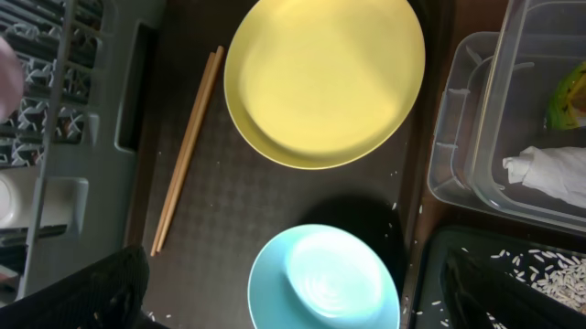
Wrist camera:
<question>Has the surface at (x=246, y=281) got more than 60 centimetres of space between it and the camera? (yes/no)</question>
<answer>No.</answer>
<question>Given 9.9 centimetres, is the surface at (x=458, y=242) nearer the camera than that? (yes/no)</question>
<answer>No.</answer>
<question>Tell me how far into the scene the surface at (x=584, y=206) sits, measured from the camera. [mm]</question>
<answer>198 millimetres.</answer>
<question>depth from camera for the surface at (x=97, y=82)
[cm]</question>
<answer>30.8 centimetres.</answer>
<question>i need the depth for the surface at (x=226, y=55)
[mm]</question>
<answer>325 millimetres.</answer>
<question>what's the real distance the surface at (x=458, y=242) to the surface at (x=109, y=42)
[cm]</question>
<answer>38.6 centimetres.</answer>
